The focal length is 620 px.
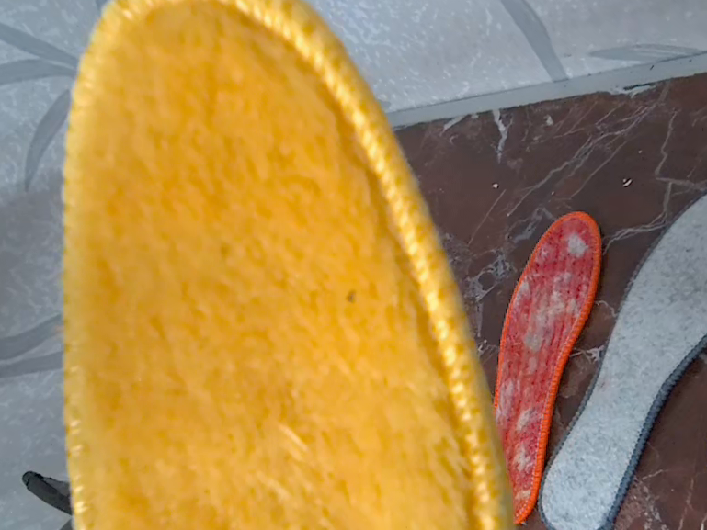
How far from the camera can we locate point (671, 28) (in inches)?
20.02

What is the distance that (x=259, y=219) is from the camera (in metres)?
0.10

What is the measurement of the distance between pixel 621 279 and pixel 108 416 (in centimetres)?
41.7

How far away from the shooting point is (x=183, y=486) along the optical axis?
111 millimetres

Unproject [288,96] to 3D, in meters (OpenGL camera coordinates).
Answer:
(-0.008, 0.021, -0.093)

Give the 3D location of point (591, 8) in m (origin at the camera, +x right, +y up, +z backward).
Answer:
(0.202, 0.197, -0.532)

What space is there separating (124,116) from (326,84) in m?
0.04

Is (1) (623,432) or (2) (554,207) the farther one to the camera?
(2) (554,207)

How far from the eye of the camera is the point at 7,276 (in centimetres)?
72.0

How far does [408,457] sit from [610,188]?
0.47 m

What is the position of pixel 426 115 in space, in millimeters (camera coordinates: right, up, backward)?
(88, 155, -738)

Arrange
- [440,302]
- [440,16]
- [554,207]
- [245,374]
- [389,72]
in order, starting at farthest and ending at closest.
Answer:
[389,72], [440,16], [554,207], [245,374], [440,302]

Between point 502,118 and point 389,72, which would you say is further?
point 389,72

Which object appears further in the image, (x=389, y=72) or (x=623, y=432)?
(x=389, y=72)

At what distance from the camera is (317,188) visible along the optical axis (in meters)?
0.09

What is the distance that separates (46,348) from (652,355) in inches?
25.22

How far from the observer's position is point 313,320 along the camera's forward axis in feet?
0.31

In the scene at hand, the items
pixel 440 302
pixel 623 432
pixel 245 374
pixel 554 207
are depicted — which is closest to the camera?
pixel 440 302

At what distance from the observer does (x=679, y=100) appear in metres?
0.48

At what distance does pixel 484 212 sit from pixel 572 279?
0.454 ft

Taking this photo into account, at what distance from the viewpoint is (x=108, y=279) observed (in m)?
0.12

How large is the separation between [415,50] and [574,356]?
375 millimetres

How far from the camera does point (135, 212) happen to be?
111 mm
